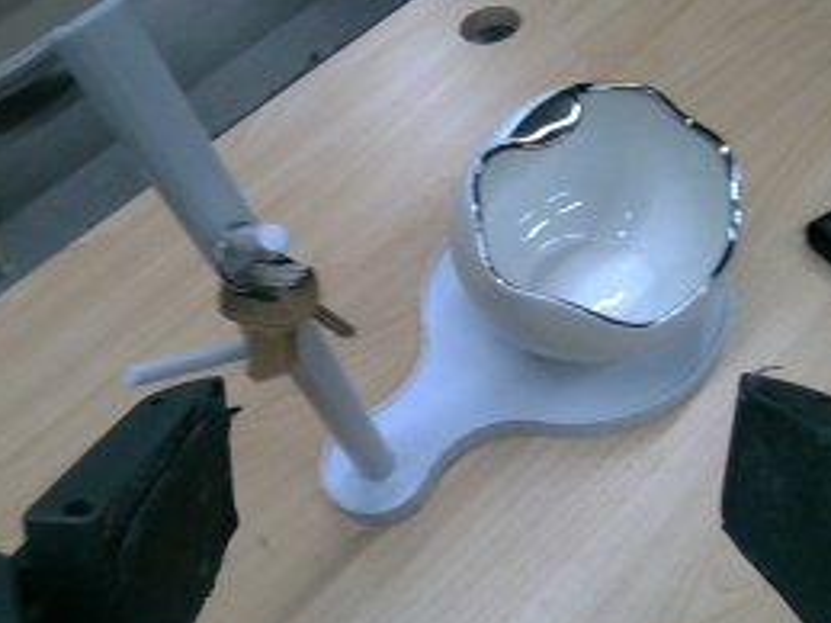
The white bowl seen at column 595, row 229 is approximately 12 cm in width.
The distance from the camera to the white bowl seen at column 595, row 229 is 40 cm.
